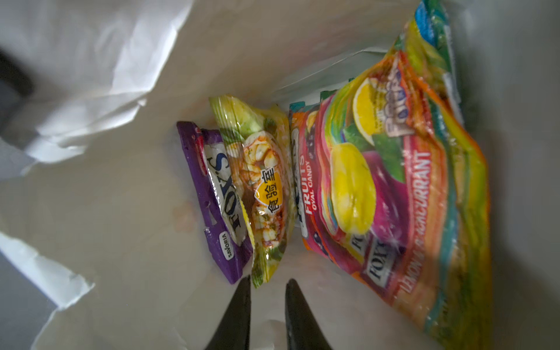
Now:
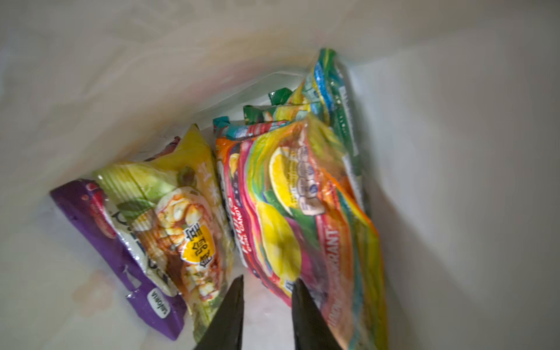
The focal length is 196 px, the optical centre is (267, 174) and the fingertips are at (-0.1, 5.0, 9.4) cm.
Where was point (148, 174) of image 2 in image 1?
[244, 110]
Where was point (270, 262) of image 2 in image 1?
[337, 216]
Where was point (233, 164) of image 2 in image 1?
[310, 120]
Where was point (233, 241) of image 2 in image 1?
[297, 207]
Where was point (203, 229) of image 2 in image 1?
[276, 176]
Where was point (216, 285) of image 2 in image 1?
[277, 236]
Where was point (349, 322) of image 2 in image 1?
[432, 285]
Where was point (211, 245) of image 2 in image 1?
[280, 195]
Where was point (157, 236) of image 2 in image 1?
[241, 167]
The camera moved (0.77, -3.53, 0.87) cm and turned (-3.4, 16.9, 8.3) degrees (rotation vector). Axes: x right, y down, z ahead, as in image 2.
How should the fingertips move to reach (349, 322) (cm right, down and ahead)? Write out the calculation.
Match in image 1: (432, 285)
Lens distortion: small
Corrected for the turn = (432, 285) rotated by (3.4, -16.9, -8.3) degrees = (358, 236)
Shift in y = 236 - 322 = -86 px
Pixels from centre = 236 - 174 = 62 px
Depth = (focal length × move down - pixels from centre × move ahead) / shift = (196 × (-3.53) - 62 × 0.87) / (-86) = (-691.88 - 53.94) / (-86) = -745.82 / (-86) = 8.7 cm
Right of the camera ≈ 3.6 cm
Down from the camera ≈ 6.1 cm
Offset = (right, down, depth) - fingertips = (3.6, 6.1, 8.7) - (-0.1, 5.0, 9.4) = (3.7, 1.1, -0.7) cm
Would the fingertips close on that exact spot? maybe
